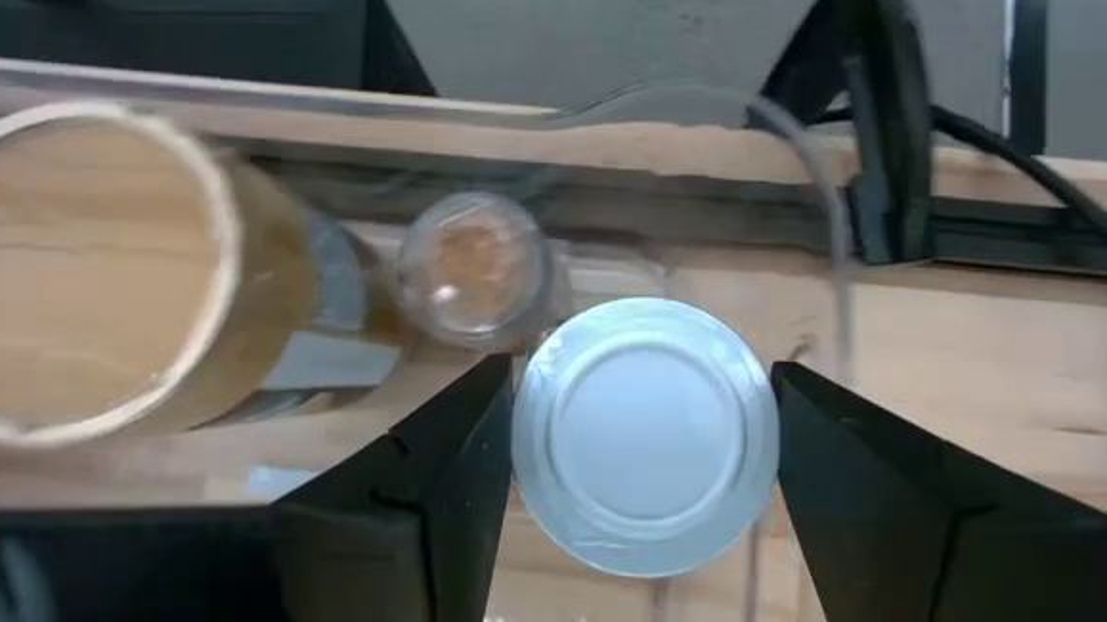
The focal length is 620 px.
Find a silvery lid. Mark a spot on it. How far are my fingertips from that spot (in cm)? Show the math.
Where the fingertips would meet: at (648, 388), depth ≈ 10.9 cm
Silvery lid: at (641, 433), depth ≈ 9.9 cm
Ahead = object depth - fingertip depth = 9.9 - 10.9 = -1.0 cm
Right of the fingertips ≈ -0.2 cm
Down from the fingertips ≈ 0.5 cm
Straight-line distance = sqrt(ahead^2 + right^2 + down^2) = sqrt((-1.0)^2 + (-0.2)^2 + 0.5^2) = 1.1 cm
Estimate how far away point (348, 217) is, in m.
0.221
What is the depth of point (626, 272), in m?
0.218
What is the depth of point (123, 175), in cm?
10.6
